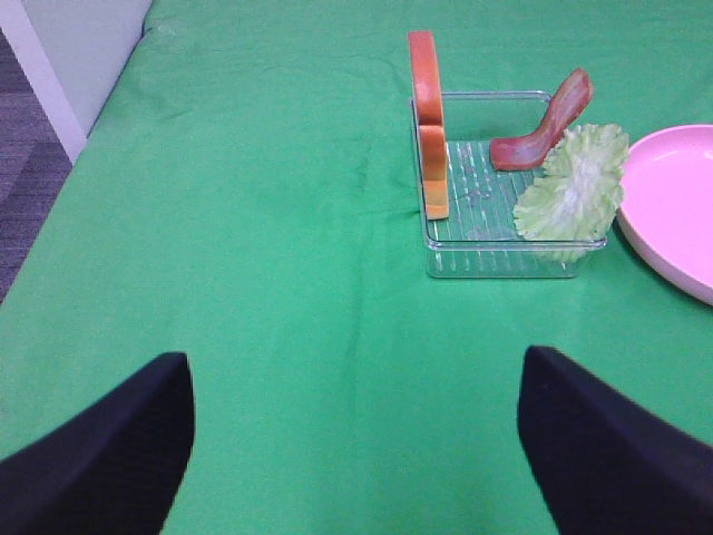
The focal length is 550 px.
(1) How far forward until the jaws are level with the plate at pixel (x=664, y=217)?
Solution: Around 347 mm to go.
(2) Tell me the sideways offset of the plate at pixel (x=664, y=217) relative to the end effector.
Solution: That's 271 mm right.
